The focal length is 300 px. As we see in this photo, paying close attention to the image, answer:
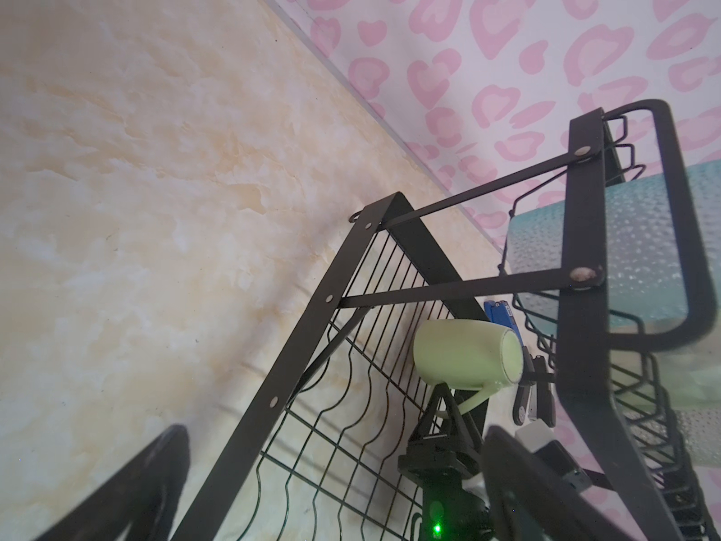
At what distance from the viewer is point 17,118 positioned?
18.6 cm

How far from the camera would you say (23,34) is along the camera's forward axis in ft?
0.63

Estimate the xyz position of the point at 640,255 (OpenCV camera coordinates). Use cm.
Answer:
(13.3, -0.7, 15.9)

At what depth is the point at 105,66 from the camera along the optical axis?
0.741ft

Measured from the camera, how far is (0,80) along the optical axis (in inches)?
7.18

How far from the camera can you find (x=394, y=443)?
0.38m

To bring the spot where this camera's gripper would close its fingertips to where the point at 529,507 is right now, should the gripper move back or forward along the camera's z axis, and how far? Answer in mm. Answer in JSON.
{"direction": "back", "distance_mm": 18}

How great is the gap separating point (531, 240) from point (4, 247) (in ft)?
1.10

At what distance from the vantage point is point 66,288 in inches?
7.56

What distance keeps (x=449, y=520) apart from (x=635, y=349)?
0.23 metres

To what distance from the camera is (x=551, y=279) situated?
0.16 m

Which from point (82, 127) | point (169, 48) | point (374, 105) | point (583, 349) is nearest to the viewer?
point (583, 349)

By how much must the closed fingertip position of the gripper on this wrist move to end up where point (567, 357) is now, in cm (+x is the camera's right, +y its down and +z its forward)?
(9.5, -1.7, 4.1)

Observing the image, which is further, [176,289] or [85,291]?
[176,289]

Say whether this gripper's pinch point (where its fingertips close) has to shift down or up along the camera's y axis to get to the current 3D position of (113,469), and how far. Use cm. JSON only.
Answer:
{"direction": "down", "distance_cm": 8.1}

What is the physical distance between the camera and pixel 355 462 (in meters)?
0.33

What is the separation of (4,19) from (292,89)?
24.1 centimetres

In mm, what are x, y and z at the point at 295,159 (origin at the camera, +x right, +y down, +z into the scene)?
(-78, -120, 345)

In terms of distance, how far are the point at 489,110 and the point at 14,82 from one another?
0.52 meters

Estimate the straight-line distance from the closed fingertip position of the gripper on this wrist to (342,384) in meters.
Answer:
0.26

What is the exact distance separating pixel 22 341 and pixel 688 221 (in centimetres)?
36.2

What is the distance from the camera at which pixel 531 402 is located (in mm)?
644

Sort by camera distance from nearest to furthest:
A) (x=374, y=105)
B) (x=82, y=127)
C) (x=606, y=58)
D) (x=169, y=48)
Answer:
(x=82, y=127)
(x=169, y=48)
(x=606, y=58)
(x=374, y=105)

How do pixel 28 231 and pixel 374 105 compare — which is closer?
pixel 28 231

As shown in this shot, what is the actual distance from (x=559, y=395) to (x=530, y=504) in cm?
6.8

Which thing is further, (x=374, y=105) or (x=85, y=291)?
(x=374, y=105)

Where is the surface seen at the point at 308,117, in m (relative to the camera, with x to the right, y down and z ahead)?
(-0.066, -0.176, 0.368)
